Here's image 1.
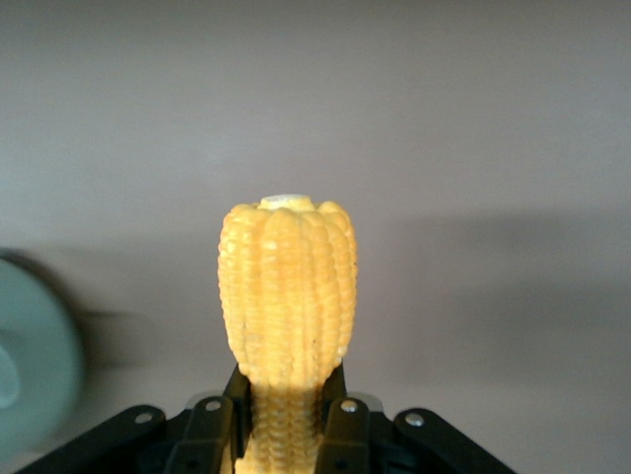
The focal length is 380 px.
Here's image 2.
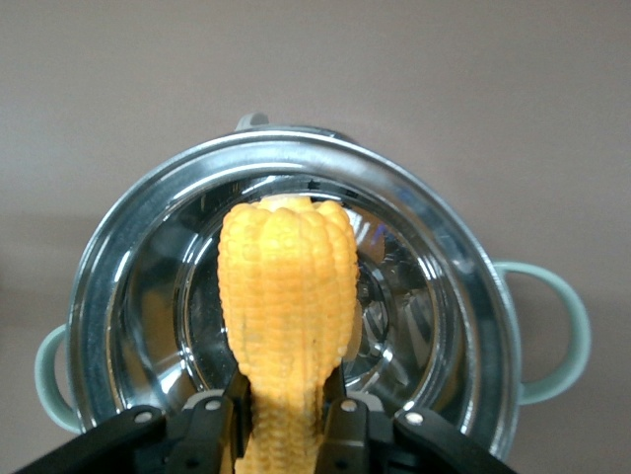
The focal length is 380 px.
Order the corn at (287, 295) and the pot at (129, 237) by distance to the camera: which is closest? the corn
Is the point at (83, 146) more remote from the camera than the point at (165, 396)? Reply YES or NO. YES
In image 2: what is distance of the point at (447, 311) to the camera approximately 20.5 centimetres
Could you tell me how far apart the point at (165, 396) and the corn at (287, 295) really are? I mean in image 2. approximately 18.0 centimetres
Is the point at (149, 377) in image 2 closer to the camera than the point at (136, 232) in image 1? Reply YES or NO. YES
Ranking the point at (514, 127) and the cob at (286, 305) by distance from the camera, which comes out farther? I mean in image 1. the point at (514, 127)
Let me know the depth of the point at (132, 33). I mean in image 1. approximately 39.1 centimetres
